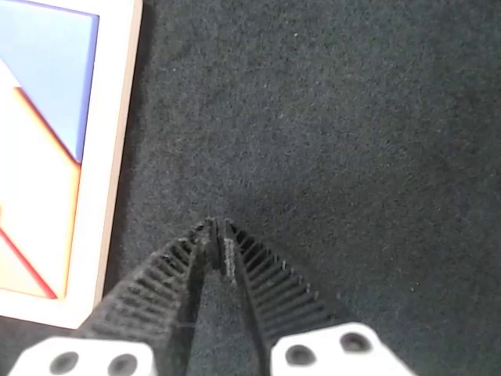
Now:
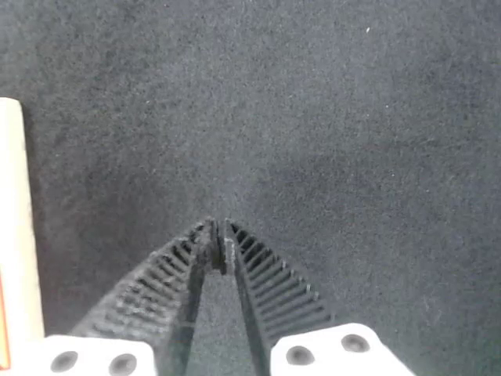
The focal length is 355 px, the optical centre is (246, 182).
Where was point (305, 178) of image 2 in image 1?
[443, 167]
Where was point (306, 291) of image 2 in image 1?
on the gripper
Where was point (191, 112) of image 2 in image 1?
[341, 60]
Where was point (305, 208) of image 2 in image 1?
[432, 199]
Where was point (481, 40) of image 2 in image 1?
out of view
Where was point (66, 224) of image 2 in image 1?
[165, 151]
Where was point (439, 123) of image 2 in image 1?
out of view
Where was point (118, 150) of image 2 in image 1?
[246, 82]
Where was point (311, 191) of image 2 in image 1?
[445, 183]
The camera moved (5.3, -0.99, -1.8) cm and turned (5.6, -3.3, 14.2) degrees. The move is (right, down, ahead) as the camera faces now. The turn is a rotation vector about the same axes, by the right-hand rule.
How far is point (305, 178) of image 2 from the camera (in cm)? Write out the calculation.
Match in image 1: (443, 167)
Lens distortion: small
Without the rotation = (443, 167) rotated by (-5.6, 3.3, -14.2) degrees = (463, 150)
Disparity in x = 463 - 305 = 158 px
Pixels from centre = 463 - 246 = 217 px
Depth = (focal length · move right - pixels from centre · move ahead) / disparity = (355 · 5.3 - 217 · (-1.8)) / 158 = (1881.5 - (-390.6)) / 158 = 2272.1 / 158 = 14.4 cm
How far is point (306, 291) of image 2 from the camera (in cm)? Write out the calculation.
Match in image 1: it moves with the camera, so can't triangulate
Depth ≈ 9.1 cm
